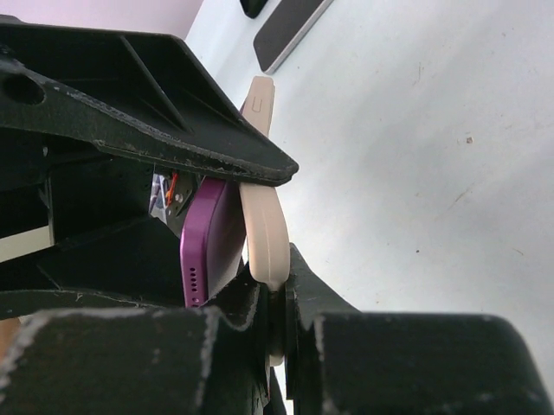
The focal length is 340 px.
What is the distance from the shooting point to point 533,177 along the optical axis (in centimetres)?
18.3

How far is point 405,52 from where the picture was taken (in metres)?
0.262

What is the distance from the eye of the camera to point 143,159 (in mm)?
109

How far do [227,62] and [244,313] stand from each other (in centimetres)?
49.8

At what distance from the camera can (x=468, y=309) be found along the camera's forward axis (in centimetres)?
19.8

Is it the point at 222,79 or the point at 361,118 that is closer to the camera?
the point at 361,118

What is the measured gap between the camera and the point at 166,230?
0.604ft

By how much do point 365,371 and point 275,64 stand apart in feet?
1.321

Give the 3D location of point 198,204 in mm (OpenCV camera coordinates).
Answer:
(-26, -2, 108)

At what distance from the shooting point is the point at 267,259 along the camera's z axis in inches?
3.85

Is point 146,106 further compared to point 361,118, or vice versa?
point 361,118

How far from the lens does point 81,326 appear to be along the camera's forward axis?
0.034m

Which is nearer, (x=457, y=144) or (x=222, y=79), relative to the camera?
(x=457, y=144)

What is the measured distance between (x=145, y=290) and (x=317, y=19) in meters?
0.326

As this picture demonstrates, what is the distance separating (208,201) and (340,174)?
20.2 centimetres

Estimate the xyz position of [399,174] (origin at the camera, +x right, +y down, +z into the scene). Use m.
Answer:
(0.087, -0.026, 0.248)

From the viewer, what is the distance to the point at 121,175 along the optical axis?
0.167 meters

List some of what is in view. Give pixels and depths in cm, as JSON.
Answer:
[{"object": "beige phone case", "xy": [262, 217], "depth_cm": 10.4}]
